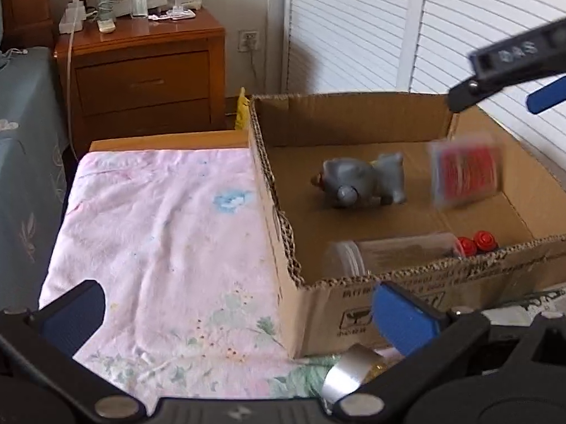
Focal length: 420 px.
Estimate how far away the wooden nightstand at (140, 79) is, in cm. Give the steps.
Actual span ≈ 44.3 cm
Opposite edges: (70, 91), (224, 66)
Span in the image = √((224 - 70)² + (91 - 66)²) = 156 px
Distance = focal length · actual span / span in the image = 420 · 44.3 / 156 = 119.3 cm
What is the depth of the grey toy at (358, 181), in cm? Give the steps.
Actual span ≈ 3.6 cm
Opposite edges: (356, 158), (360, 202)
Span in the image = √((360 - 356)² + (202 - 158)²) = 44 px
Distance = focal length · actual span / span in the image = 420 · 3.6 / 44 = 34.4 cm
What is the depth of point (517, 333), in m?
0.08
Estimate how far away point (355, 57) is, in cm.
109.7
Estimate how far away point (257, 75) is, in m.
1.66
